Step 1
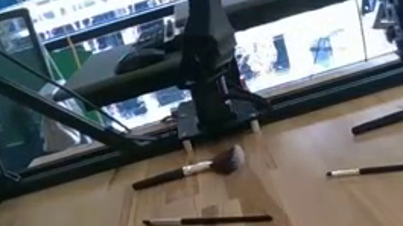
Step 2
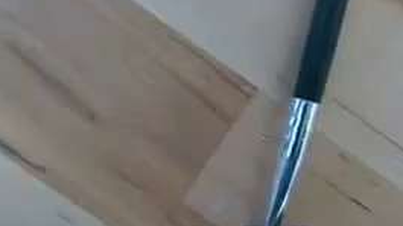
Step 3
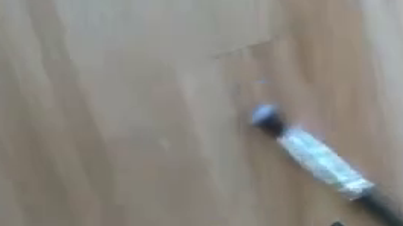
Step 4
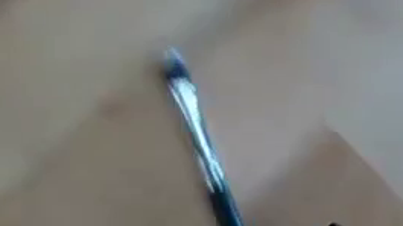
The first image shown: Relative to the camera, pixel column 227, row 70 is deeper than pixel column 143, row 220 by 197 mm.
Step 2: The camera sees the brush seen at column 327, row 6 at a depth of 87 mm.
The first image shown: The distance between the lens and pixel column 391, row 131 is 608 mm.
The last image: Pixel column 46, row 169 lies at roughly 138 mm from the camera.
